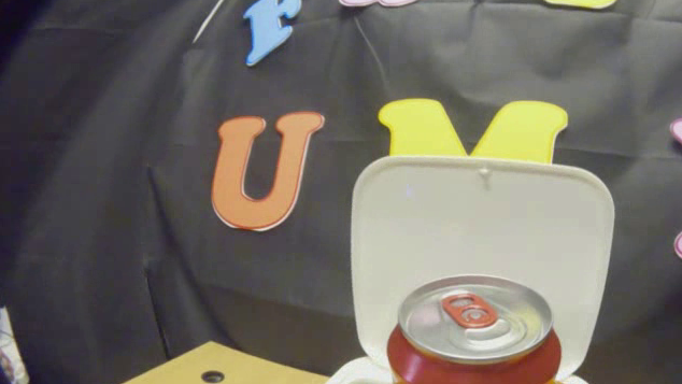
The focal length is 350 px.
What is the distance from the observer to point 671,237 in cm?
36.2

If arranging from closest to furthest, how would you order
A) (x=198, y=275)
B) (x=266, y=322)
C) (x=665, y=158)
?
(x=665, y=158)
(x=266, y=322)
(x=198, y=275)

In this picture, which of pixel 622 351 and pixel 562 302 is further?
pixel 622 351

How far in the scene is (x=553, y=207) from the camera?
19.5 cm

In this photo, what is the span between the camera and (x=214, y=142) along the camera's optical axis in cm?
85.6

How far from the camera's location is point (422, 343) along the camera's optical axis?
0.300 feet

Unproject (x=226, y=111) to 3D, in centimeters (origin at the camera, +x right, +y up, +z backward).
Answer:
(-32.3, 24.2, -86.5)

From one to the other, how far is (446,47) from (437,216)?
543 mm

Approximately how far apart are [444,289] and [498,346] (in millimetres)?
36

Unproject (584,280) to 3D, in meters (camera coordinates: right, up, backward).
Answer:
(0.163, -0.067, -0.183)

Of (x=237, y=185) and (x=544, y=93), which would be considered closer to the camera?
(x=544, y=93)

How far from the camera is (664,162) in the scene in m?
0.388

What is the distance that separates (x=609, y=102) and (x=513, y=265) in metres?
0.493

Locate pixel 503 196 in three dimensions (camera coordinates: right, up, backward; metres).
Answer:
(0.108, -0.002, -0.211)

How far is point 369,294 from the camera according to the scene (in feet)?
0.832

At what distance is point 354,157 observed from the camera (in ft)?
2.217

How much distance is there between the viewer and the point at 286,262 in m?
0.719

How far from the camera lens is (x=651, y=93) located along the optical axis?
415 mm

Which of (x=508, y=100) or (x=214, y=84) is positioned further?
(x=214, y=84)

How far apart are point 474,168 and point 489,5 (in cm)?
61.5

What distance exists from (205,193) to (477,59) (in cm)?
70.3

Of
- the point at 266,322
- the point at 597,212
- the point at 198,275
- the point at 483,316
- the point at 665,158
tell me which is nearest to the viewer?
the point at 483,316

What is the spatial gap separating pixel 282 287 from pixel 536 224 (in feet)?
2.023
